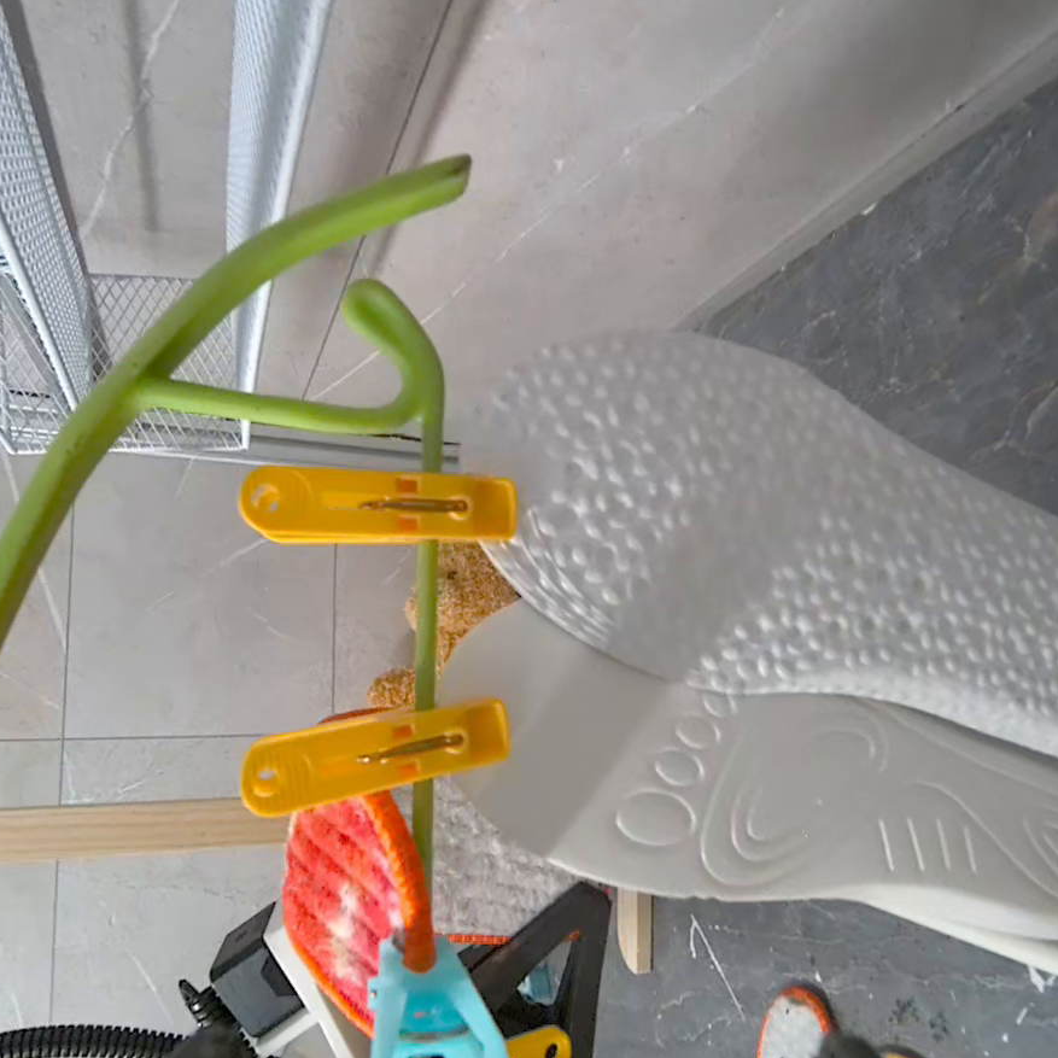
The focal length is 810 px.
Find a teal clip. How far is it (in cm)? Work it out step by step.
Location: (424, 1036)
Edge pixels: (373, 1039), (506, 1039)
Apparent size = 506 - 373 = 133 px
Physical size ~ 2.7 cm
Depth = focal length * physical size / apparent size = 810 * 2.7 / 133 = 16.4 cm
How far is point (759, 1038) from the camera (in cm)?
47.0
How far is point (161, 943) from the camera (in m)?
0.785
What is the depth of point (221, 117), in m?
0.390
